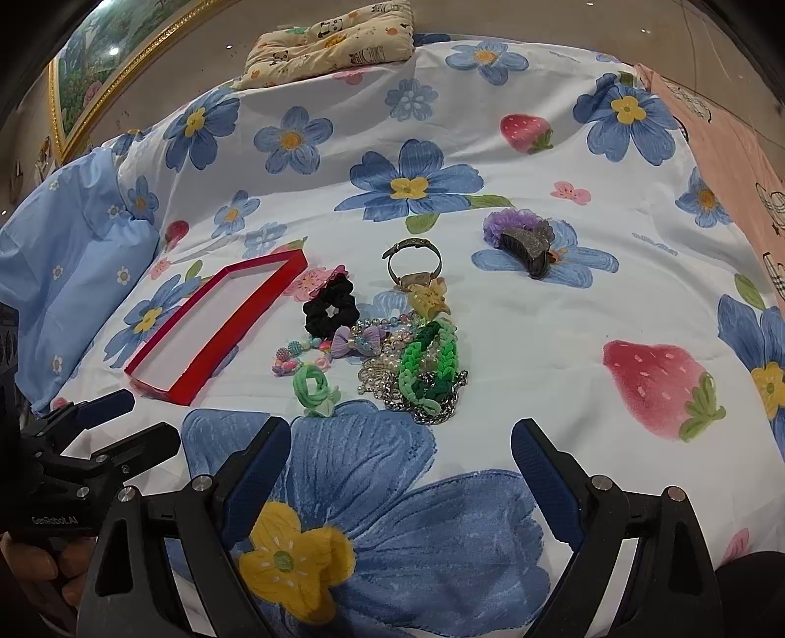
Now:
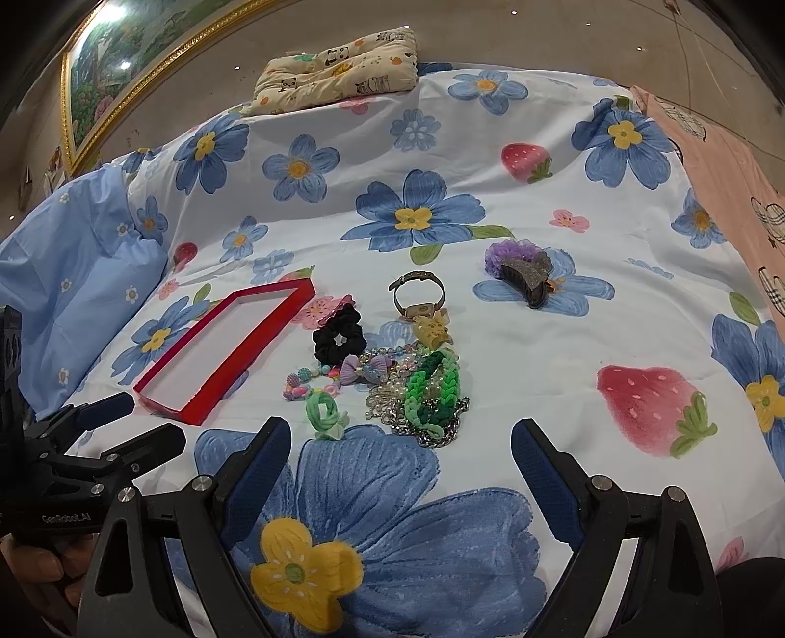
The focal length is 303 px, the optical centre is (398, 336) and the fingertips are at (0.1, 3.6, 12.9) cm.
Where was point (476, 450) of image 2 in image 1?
[475, 428]
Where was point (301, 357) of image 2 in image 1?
[292, 329]
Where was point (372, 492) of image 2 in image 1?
[363, 474]
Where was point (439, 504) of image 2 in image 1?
[436, 487]
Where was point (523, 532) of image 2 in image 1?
[527, 519]
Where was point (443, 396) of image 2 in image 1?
[440, 369]
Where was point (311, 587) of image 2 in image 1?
[301, 576]
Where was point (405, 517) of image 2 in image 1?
[400, 501]
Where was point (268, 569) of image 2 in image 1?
[256, 556]
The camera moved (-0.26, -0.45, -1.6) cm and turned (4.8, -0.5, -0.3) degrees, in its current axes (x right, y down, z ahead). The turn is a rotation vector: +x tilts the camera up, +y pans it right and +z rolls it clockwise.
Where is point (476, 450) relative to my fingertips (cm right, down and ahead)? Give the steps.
Match in image 1: (475, 428)
Lens distortion: small
With the camera's turn undone = (475, 428) rotated by (-4.8, 0.5, 0.3) degrees = (480, 457)
Parallax in y = 457 - 450 = 7 px, too small to triangulate
Depth ≈ 19.5 cm
Right of the camera ≈ 5.4 cm
Down from the camera ≈ 7.9 cm
Offset = (right, down, depth) - fingertips = (5.4, 7.9, 19.5) - (0.1, 3.6, 12.9) = (5.3, 4.3, 6.6) cm
Between the fingers? no
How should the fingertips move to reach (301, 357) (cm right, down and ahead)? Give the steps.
Match in image 1: (292, 329)
Lens distortion: small
With the camera's turn undone = (292, 329) rotated by (-4.8, 0.5, 0.3) degrees = (295, 354)
Parallax in x = 295 - 301 = -6 px, too small to triangulate
Depth ≈ 33.8 cm
Right of the camera ≈ -11.3 cm
Down from the camera ≈ 2.4 cm
Offset = (right, down, depth) - fingertips = (-11.3, 2.4, 33.8) - (0.1, 3.6, 12.9) = (-11.4, -1.2, 20.9) cm
Between the fingers? no
